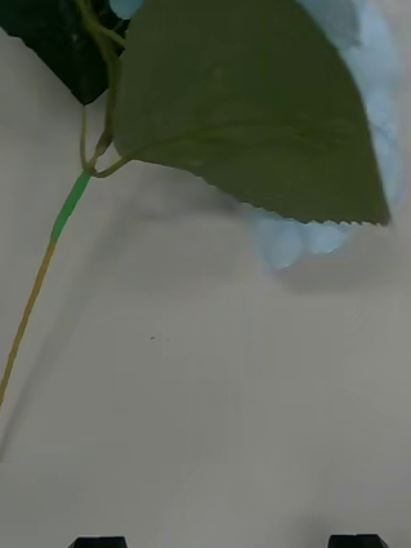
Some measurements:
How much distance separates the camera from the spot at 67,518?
25.3 centimeters
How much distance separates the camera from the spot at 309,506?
24.6 centimeters
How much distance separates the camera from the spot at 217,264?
22.6 centimeters
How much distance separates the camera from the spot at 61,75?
20.1 centimeters
